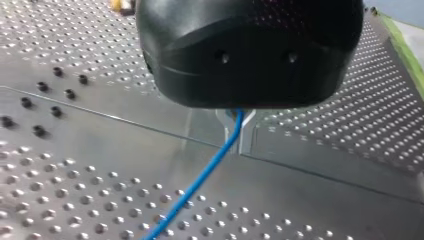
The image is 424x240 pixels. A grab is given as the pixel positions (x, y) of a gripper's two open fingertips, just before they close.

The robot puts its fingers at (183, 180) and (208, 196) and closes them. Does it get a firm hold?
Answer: Yes

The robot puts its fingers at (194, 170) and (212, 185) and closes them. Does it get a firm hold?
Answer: Yes

